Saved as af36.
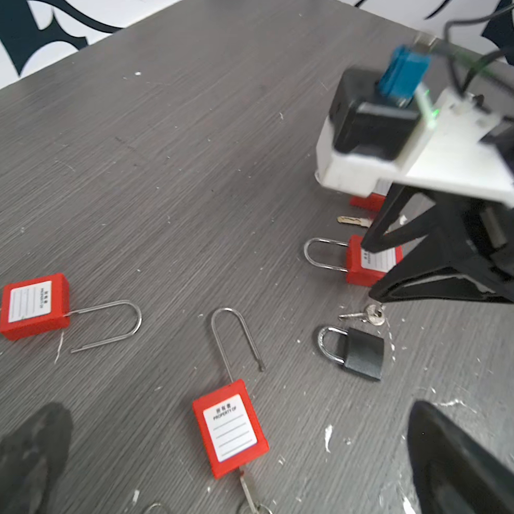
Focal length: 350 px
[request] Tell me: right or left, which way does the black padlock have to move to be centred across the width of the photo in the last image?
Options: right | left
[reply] left
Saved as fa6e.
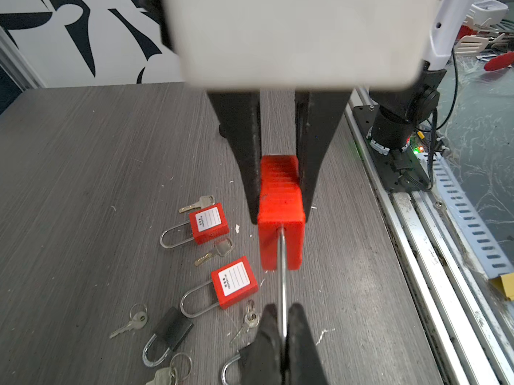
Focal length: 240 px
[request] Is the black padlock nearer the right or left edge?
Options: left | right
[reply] left
